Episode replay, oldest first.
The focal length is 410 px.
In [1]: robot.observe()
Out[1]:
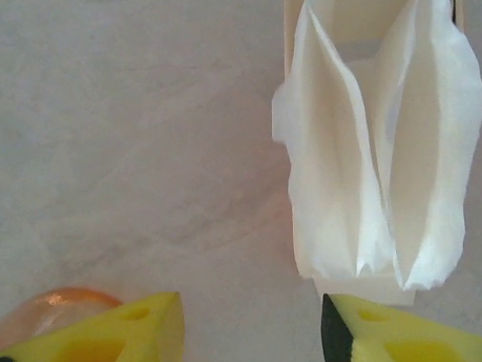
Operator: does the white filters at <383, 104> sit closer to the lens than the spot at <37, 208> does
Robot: Yes
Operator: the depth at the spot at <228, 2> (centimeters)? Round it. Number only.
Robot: 23
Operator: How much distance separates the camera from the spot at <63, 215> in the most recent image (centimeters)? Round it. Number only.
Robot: 24
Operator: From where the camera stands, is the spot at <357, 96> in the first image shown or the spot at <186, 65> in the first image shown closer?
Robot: spot at <357, 96> in the first image shown
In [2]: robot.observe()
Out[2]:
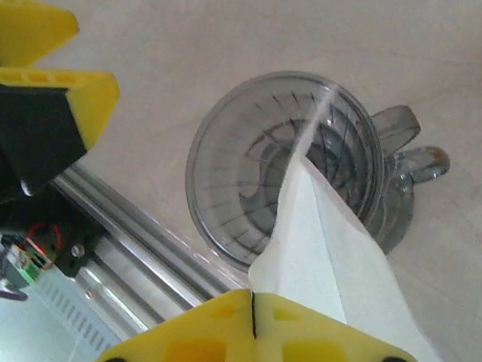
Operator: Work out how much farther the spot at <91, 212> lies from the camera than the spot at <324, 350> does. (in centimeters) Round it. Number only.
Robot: 41
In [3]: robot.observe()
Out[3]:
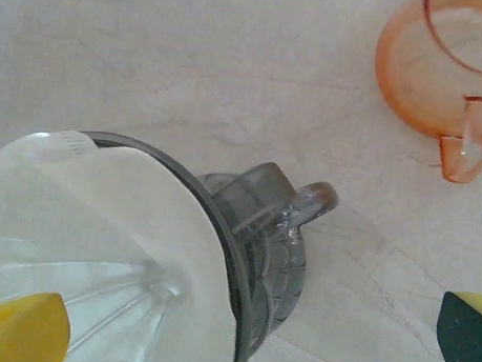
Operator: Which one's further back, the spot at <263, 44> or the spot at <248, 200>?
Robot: spot at <263, 44>
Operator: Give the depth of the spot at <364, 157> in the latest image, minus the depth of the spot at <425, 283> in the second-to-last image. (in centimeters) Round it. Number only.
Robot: -5
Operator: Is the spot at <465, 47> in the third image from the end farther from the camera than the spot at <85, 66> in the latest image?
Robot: No
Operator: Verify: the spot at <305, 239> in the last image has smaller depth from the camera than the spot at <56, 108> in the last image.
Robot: Yes
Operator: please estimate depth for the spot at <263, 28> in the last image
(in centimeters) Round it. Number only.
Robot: 30
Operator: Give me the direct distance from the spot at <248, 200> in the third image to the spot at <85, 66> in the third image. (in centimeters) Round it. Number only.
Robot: 26
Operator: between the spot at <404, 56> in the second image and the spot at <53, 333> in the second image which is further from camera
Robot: spot at <53, 333> in the second image
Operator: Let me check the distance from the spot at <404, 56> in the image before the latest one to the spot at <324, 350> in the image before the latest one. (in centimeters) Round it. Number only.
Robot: 34
